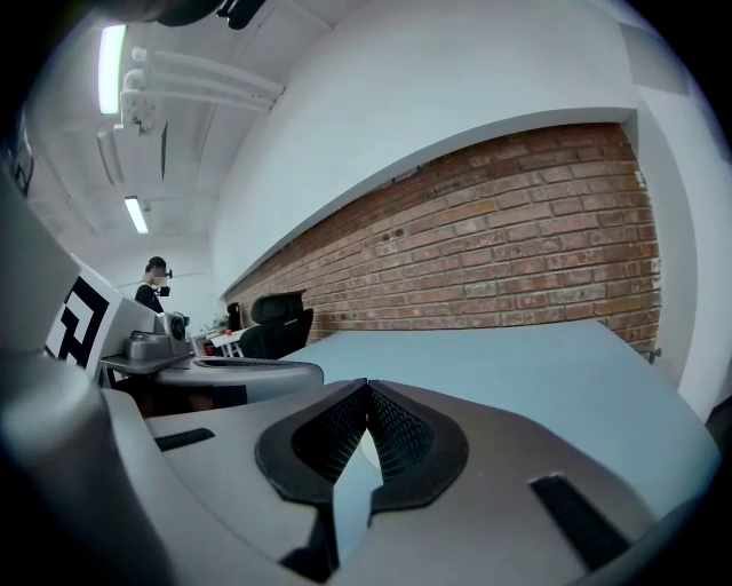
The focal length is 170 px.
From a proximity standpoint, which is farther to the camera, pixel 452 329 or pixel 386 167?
pixel 452 329

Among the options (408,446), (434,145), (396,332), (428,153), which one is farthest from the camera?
(396,332)

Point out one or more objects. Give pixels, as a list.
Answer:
- person (152, 282)

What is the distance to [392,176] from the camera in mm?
618

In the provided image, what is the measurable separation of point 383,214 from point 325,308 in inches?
26.09

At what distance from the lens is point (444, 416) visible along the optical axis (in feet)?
0.206

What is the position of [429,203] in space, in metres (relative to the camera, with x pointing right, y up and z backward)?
(0.237, 0.351, -0.608)

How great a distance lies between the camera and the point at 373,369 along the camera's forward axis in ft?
1.622

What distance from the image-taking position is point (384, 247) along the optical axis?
0.760 meters

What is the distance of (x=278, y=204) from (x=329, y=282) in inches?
25.14

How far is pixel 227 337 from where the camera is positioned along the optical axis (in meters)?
1.457

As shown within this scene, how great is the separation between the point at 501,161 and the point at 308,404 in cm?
78.4

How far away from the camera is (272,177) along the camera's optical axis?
3.306 feet

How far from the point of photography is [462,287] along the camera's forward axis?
1.950ft

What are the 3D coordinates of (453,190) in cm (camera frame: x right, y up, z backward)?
(31.3, 37.8, -54.4)

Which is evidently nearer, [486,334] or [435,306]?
[486,334]

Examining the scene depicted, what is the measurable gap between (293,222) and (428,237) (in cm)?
75.3

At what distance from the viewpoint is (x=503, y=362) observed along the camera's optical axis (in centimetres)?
34.8
